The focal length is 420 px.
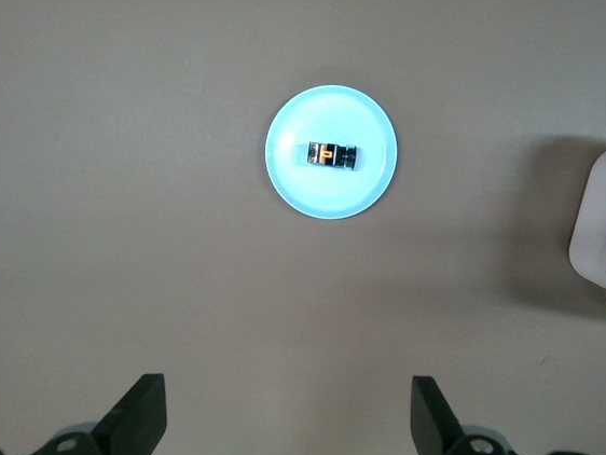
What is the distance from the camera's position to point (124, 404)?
12.5 cm

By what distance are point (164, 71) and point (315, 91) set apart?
0.723 feet

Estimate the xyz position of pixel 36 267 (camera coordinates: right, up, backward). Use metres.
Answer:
(-0.419, -0.064, -0.662)

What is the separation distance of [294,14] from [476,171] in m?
0.339

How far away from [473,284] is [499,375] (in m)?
0.157

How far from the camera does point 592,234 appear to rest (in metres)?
0.535

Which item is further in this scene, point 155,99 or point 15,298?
point 15,298

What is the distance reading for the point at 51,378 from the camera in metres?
0.686

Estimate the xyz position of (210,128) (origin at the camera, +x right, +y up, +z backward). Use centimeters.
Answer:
(-13.4, 14.3, -61.6)

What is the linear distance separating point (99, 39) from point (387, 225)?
494 millimetres

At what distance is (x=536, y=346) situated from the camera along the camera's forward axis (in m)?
0.627

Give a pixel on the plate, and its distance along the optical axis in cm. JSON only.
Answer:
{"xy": [333, 202], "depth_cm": 61.4}

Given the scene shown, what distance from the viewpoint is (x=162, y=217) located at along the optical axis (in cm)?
63.8

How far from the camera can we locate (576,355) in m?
0.625

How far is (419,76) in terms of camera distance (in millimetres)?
588

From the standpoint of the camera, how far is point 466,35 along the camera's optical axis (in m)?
0.577

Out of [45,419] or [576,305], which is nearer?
[576,305]
